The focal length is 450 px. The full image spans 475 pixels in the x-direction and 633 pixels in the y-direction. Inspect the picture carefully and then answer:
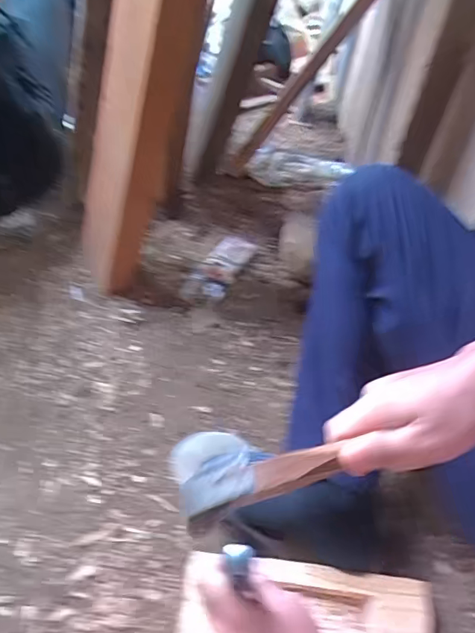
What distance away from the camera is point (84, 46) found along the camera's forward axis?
76.6cm

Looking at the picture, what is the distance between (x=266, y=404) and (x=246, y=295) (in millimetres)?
235

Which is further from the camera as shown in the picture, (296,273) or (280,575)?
(296,273)

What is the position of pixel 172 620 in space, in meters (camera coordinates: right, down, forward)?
(-0.077, 0.360, 0.532)

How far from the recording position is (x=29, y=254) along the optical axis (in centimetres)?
96.4

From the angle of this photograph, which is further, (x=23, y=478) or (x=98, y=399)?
(x=98, y=399)

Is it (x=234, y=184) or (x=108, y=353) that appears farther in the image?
(x=234, y=184)

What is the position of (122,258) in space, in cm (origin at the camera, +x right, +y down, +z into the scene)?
(-23.7, -12.0, 92.2)

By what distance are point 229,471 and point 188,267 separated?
0.69m

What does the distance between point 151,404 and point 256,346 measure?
0.20 m

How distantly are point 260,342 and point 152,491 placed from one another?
0.991 feet

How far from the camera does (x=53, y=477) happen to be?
0.65 metres

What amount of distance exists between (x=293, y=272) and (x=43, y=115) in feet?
1.89

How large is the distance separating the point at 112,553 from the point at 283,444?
275 millimetres

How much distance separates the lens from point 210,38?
5.791 feet

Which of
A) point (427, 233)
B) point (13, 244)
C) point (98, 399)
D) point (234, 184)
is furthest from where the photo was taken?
point (234, 184)

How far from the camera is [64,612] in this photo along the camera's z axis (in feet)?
1.76

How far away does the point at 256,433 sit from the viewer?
2.263 feet

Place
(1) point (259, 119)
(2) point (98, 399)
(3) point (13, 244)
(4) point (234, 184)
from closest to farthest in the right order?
(2) point (98, 399) < (3) point (13, 244) < (4) point (234, 184) < (1) point (259, 119)

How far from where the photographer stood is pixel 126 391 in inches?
29.11

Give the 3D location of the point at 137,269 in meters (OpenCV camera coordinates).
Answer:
(-0.200, -0.094, 0.898)

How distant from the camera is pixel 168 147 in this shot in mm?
1179

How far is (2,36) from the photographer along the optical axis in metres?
0.80
